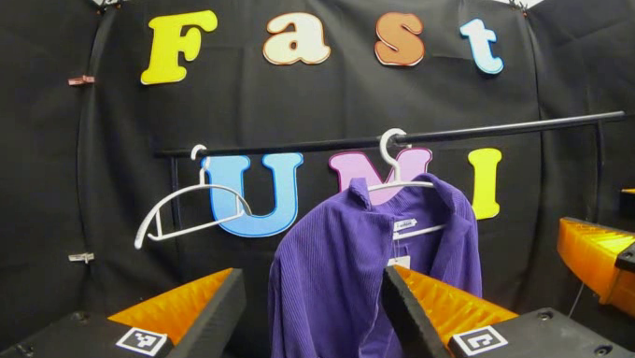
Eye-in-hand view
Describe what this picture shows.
A purple garment and an empty white hanger hang from a black rail in front of a dark backdrop with colourful letters, with orange and black gripper fingers in the foreground.
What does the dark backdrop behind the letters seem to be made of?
Black fabric or sheeting
How far away does the purple corduroy shirt near <337, 298> sit from the point where this was shot? Tell me briefly.
The camera is 430mm from the purple corduroy shirt near <337, 298>.
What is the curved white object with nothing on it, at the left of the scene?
It is an empty clothes hanger.
